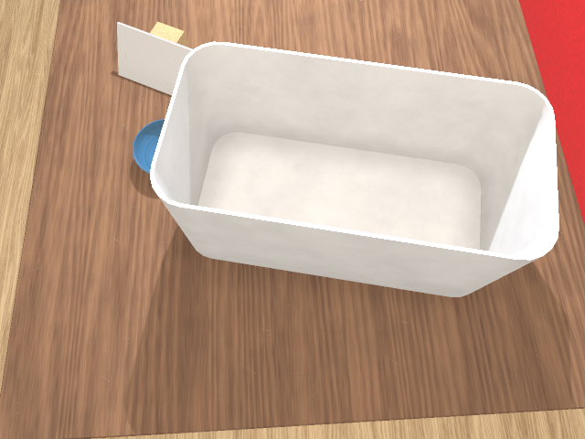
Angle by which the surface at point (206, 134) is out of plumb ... 0 degrees
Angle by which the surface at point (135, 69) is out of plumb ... 32 degrees
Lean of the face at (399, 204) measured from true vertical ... 90 degrees
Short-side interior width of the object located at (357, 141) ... 18.4 cm
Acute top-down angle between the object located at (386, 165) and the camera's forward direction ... 81 degrees
